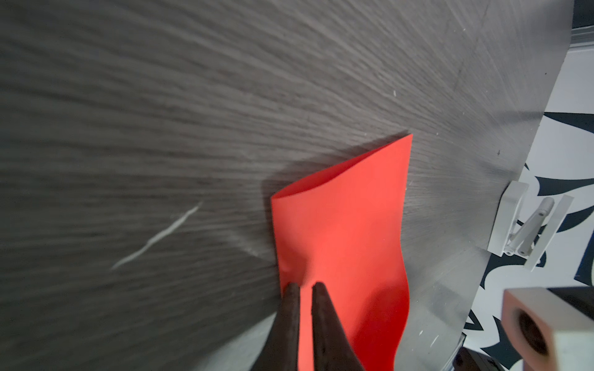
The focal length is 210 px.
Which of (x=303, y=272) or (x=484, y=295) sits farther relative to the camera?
(x=484, y=295)

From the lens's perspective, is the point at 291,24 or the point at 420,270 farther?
the point at 420,270

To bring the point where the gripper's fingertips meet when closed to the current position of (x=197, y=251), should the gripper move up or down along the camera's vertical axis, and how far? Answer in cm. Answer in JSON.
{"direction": "up", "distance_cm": 2.9}

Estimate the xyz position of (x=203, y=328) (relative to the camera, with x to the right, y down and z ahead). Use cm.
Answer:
(-3.6, 5.0, 7.4)

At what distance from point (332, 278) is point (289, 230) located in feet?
0.148

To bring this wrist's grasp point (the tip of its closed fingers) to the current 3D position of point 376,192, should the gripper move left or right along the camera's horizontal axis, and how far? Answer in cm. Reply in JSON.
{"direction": "right", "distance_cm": 4.1}

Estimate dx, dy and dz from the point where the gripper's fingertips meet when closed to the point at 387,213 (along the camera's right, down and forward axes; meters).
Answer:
(0.052, -0.031, 0.032)

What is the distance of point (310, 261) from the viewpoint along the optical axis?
95 mm

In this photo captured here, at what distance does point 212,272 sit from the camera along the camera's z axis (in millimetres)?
70

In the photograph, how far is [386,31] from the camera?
0.091 meters

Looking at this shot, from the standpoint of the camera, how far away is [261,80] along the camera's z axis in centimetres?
6.4

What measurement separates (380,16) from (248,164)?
0.079m

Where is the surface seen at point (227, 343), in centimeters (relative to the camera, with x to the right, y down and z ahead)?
(-3.0, 6.1, 8.2)

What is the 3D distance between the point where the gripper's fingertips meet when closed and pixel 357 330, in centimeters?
7.3

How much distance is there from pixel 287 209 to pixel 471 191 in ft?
0.873

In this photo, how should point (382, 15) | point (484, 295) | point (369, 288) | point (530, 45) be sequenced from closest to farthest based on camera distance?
point (382, 15)
point (369, 288)
point (530, 45)
point (484, 295)

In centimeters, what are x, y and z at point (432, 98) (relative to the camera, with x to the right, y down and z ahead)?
(8.2, -4.7, 13.1)

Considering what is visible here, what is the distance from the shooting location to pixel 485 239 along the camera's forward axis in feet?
1.319

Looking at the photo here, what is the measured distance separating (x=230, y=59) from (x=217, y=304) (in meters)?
0.076

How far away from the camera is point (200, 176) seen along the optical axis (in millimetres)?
60

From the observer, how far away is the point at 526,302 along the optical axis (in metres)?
0.111

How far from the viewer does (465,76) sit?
0.154 m

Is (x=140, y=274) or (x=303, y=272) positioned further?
(x=303, y=272)

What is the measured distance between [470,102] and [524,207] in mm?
541

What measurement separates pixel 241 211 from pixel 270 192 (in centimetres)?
1.2

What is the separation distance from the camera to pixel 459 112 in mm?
163

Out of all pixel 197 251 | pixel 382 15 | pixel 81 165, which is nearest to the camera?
pixel 81 165
